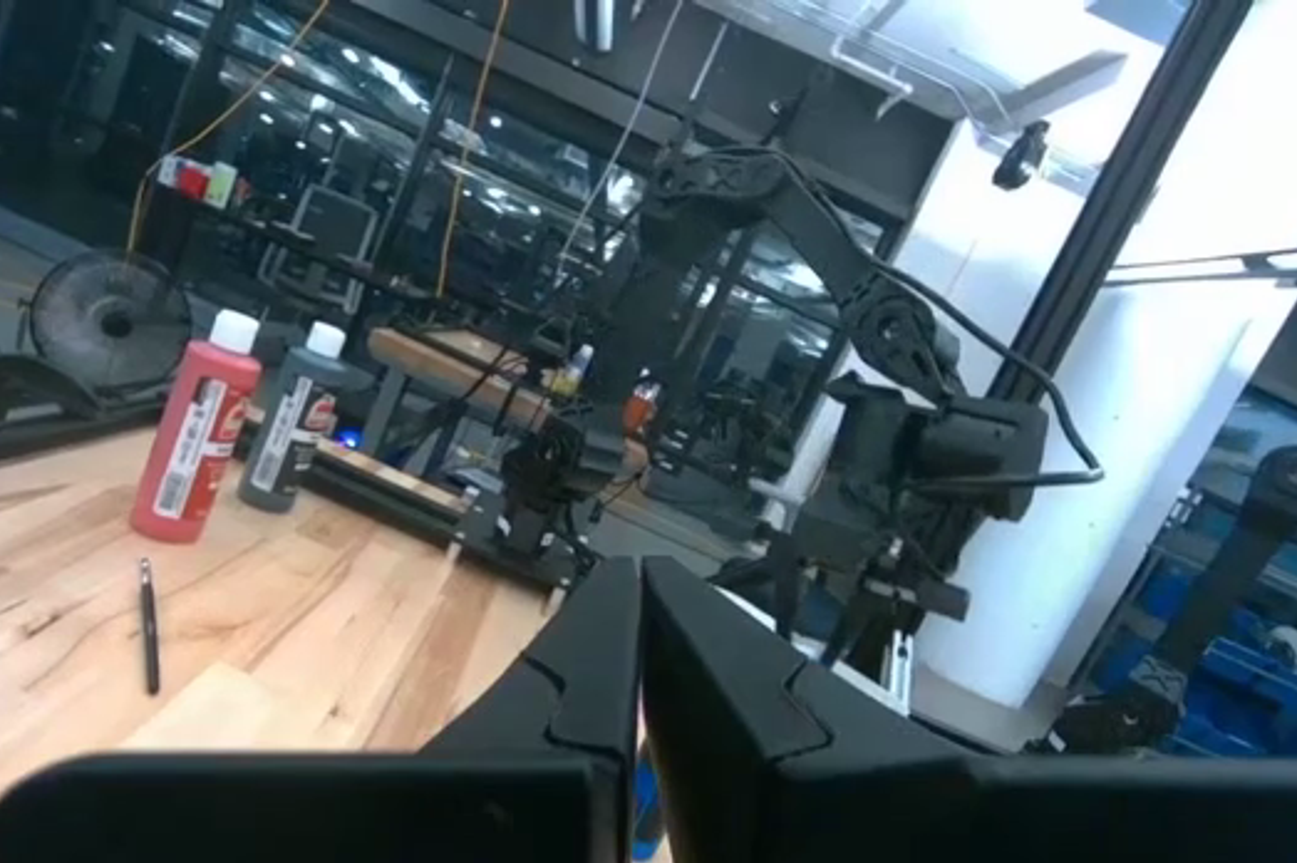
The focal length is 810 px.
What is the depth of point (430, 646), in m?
0.579
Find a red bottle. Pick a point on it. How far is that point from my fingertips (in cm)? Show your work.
Where the fingertips would meet: pixel (652, 595), depth ≈ 11.0 cm
Red bottle: pixel (216, 375), depth ≈ 53.5 cm
Forward = object depth − fingertip depth = 53.5 − 11.0 = 42.5 cm
Right of the fingertips ≈ -25.1 cm
Down from the fingertips ≈ -7.2 cm
Total distance = √(forward² + right² + down²) = √(42.5² + (-25.1)² + (-7.2)²) = 49.9 cm
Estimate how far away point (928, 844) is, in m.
0.040
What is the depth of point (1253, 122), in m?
2.991
